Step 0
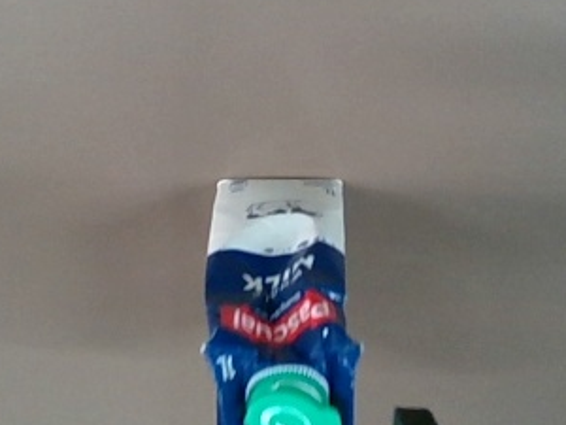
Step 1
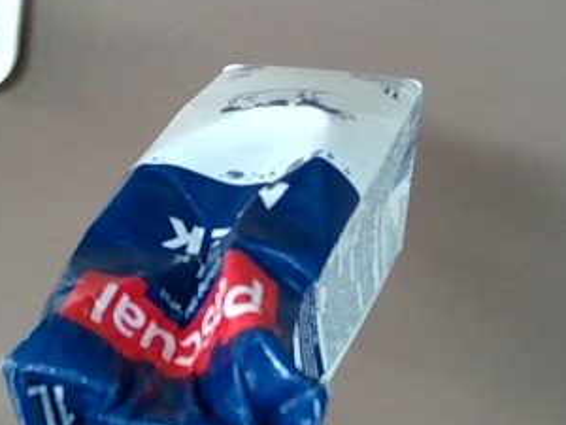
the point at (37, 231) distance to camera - 540 mm
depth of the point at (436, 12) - 446 mm
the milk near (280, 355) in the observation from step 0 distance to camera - 276 mm
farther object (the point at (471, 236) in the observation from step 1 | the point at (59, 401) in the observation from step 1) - The point at (471, 236) in the observation from step 1
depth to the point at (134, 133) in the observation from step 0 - 426 mm
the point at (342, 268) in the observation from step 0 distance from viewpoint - 323 mm
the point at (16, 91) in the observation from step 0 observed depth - 417 mm
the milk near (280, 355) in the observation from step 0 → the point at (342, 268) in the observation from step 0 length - 61 mm
